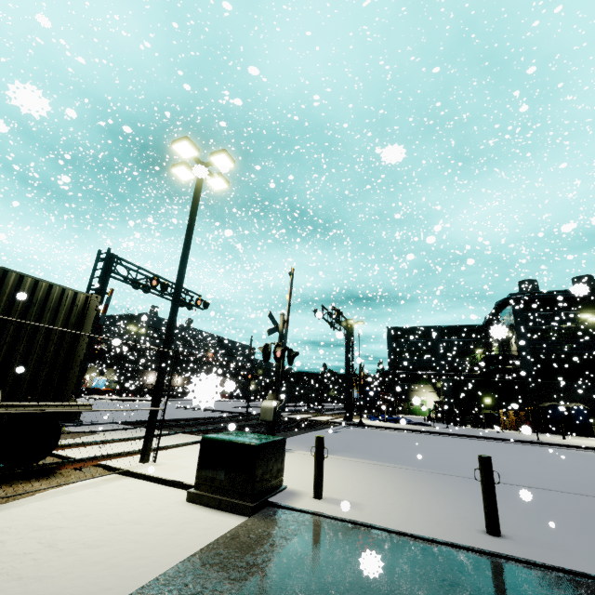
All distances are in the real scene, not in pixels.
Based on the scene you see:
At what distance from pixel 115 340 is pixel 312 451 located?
37.5ft

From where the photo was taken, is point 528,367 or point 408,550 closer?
point 408,550

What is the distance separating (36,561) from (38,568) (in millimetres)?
246

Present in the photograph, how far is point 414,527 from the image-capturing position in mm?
4961

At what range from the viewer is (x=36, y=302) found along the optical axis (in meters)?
6.60

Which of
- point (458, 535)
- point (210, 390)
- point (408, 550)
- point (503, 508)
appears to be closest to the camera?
point (210, 390)

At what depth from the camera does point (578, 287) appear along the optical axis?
354 cm

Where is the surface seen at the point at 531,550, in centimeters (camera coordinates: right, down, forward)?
(346, 375, 440)

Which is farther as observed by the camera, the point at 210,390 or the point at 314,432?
the point at 314,432

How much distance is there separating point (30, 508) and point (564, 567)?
826 cm

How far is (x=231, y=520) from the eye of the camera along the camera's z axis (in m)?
5.12

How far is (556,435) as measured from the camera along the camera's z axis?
92.5ft

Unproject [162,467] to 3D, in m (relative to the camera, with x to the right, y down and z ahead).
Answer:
(-3.48, 4.36, 7.64)

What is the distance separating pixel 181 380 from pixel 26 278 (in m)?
63.1

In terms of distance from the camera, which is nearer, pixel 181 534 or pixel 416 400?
pixel 181 534

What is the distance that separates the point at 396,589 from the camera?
134 inches

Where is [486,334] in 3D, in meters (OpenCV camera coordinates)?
(31.06, 6.03, 48.84)

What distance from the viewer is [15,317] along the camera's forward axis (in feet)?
20.5

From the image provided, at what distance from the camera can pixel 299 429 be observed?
19.6 meters

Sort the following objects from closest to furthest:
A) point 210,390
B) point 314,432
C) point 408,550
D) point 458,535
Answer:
point 210,390 < point 408,550 < point 458,535 < point 314,432

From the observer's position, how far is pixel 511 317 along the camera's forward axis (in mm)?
35062

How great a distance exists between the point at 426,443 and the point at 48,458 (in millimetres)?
17492

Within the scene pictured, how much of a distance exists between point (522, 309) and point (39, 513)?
42.3m
